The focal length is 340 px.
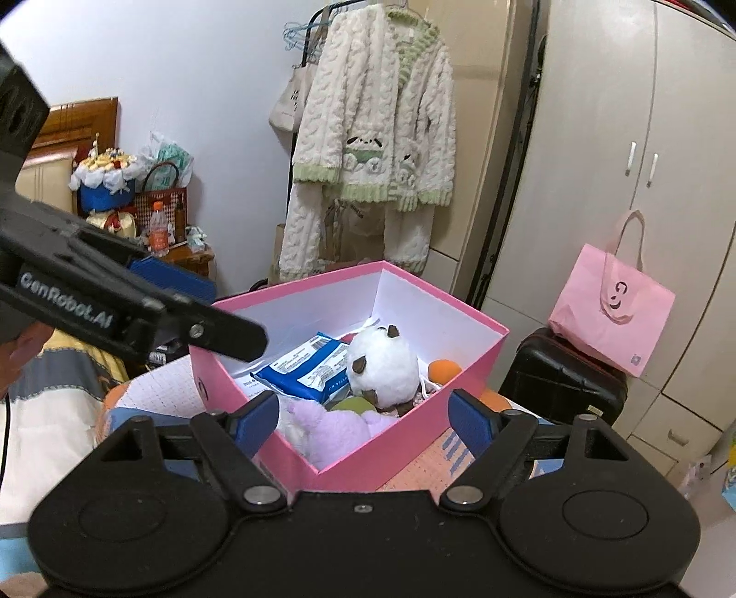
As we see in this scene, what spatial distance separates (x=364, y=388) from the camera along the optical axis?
33.1 cm

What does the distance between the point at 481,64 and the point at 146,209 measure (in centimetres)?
127.3

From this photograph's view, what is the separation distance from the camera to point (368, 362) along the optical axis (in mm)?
324

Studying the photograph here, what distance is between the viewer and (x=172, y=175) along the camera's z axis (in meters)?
1.014

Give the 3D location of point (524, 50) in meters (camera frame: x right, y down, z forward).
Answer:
(0.581, -0.971, 0.847)

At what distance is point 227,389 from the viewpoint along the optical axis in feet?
0.786

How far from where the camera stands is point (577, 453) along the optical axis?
62 millimetres

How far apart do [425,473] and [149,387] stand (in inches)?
12.12

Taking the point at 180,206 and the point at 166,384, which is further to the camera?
the point at 180,206

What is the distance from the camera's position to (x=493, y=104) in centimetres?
93.1

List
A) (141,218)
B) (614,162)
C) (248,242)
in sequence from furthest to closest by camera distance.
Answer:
(248,242)
(141,218)
(614,162)

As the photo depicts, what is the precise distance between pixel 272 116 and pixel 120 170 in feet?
2.281

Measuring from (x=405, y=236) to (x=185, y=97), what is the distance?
1.011 m

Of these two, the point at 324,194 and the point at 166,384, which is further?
the point at 324,194

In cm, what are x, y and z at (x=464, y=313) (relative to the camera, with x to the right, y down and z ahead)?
(11.9, -0.8, 39.0)

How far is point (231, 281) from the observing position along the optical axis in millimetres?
1538

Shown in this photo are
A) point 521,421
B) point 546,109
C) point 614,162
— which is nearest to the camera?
point 521,421

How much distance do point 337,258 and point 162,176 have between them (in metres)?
0.864

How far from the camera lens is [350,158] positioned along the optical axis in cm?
87.4

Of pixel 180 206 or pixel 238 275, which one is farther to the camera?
pixel 238 275

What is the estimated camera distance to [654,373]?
745 millimetres

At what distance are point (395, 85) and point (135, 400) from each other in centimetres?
97.8

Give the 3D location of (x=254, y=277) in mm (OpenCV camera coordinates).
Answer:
(-525, -211, 1609)
